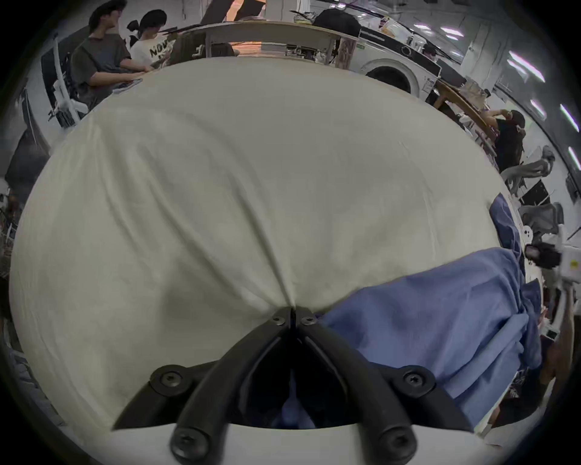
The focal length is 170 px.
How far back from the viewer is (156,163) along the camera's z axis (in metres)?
0.131

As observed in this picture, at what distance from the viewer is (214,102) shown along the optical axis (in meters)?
0.176

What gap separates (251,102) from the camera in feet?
0.605

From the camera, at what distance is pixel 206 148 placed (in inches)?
5.78

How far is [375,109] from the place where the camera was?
0.812 ft

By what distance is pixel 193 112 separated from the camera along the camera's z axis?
0.164m

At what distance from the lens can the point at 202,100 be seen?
178 millimetres

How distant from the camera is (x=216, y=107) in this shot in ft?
0.562
